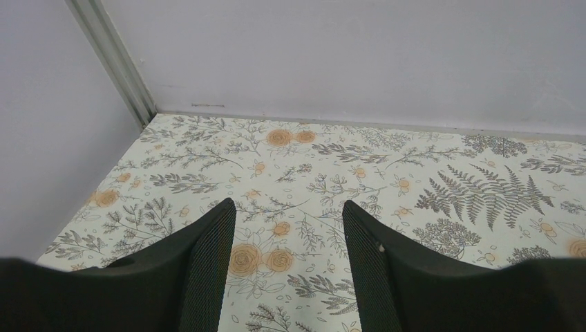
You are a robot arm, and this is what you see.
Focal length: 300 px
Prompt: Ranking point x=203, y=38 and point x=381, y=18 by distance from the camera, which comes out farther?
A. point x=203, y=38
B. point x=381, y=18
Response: A. point x=203, y=38

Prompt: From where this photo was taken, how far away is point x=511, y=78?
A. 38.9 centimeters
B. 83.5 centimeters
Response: A. 38.9 centimeters

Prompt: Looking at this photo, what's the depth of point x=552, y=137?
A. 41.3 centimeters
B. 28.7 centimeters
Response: A. 41.3 centimeters

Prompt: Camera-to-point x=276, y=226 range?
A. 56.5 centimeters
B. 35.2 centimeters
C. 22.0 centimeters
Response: B. 35.2 centimeters

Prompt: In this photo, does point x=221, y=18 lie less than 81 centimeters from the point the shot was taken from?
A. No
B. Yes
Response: B. Yes

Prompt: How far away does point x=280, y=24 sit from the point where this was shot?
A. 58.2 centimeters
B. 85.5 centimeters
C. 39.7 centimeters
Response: C. 39.7 centimeters

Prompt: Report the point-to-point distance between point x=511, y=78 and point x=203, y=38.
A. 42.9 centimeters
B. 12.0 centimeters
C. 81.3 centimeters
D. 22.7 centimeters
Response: A. 42.9 centimeters

